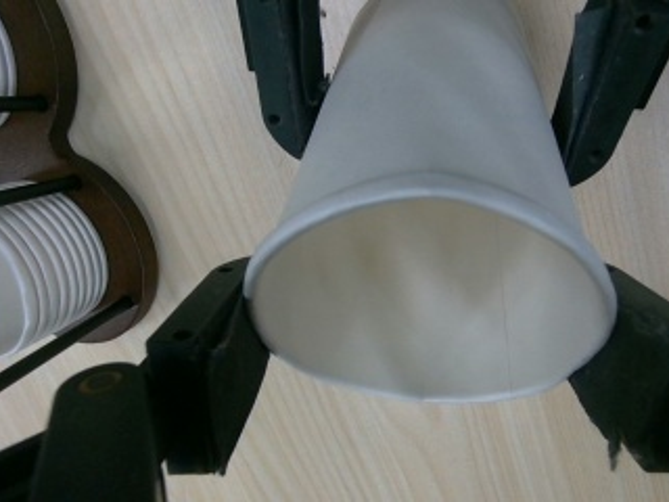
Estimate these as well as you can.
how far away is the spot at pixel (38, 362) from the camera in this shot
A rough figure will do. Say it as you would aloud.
nineteen centimetres

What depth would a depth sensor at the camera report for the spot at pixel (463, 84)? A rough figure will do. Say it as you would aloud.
six centimetres

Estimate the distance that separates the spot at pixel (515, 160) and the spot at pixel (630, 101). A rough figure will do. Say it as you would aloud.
five centimetres

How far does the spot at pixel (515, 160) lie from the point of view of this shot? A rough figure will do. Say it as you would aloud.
five centimetres

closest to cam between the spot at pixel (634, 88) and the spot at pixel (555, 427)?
the spot at pixel (634, 88)

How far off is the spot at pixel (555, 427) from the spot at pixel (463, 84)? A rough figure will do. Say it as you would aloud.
nineteen centimetres

